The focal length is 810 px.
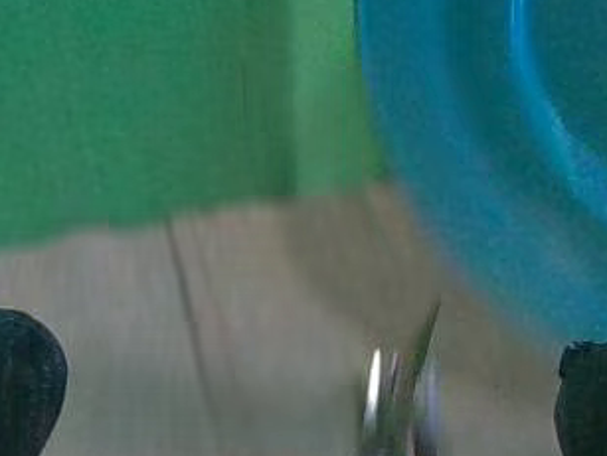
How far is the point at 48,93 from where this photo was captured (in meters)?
0.360

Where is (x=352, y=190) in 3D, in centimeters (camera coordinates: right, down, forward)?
(2.4, -1.8, 41.7)

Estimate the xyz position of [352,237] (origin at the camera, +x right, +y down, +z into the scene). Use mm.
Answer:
(22, 5, 377)

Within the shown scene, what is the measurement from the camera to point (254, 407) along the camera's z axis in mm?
275

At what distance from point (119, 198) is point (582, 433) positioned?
32.3 centimetres

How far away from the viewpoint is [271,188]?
1.338 feet

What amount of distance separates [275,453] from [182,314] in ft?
0.301

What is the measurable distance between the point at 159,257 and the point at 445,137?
6.46 inches

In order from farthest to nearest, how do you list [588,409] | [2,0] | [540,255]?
[2,0] → [540,255] → [588,409]

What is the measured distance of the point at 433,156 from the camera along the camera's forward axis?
25.7 centimetres

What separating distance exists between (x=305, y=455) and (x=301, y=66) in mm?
196

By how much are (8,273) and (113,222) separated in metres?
0.057

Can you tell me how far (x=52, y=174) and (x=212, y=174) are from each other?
0.251ft

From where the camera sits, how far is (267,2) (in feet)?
1.203

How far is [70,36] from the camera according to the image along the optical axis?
13.85 inches

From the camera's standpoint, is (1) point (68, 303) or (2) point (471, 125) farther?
(1) point (68, 303)

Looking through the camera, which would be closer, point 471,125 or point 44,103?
point 471,125

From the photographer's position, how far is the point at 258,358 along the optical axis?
30.0 cm

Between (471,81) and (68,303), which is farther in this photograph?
(68,303)

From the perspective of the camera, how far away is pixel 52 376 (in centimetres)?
9.5

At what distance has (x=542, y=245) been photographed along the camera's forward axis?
25.8cm

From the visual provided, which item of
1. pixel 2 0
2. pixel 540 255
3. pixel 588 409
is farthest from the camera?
pixel 2 0

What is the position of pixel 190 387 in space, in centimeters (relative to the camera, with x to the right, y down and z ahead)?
(-4.1, 5.8, 28.6)
